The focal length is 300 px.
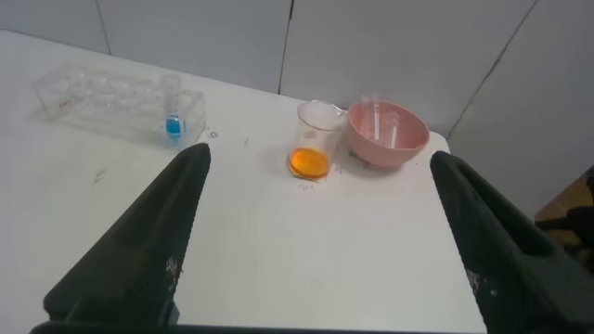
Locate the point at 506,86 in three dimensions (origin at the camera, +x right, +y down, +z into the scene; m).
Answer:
(0.425, -0.168, 0.599)

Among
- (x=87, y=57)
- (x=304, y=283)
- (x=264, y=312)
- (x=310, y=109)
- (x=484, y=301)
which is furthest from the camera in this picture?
(x=87, y=57)

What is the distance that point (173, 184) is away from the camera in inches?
3.67

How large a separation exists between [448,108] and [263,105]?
39.8 cm

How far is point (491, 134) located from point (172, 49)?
737mm

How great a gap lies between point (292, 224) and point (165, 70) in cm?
48.3

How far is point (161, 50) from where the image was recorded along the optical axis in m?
0.656

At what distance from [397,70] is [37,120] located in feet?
2.159

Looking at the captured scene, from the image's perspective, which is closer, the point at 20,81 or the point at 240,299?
the point at 240,299

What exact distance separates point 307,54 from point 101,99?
38.6 centimetres

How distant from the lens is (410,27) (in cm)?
54.9

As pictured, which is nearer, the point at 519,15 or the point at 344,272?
the point at 344,272

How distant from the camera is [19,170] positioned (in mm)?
424

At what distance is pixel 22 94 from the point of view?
540 mm

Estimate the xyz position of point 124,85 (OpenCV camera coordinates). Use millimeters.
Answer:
(-303, -150, 532)

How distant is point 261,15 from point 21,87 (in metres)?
0.465

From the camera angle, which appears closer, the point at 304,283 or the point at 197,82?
the point at 304,283

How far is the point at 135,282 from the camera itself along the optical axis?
0.218ft

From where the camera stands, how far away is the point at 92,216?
389 millimetres

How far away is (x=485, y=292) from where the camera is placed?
8.4 cm

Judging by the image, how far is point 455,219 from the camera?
10.0 centimetres

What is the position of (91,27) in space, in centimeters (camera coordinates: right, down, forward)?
(-43.9, -30.8, 64.3)

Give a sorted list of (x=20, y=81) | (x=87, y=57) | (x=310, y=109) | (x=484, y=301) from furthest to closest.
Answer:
(x=87, y=57)
(x=20, y=81)
(x=310, y=109)
(x=484, y=301)
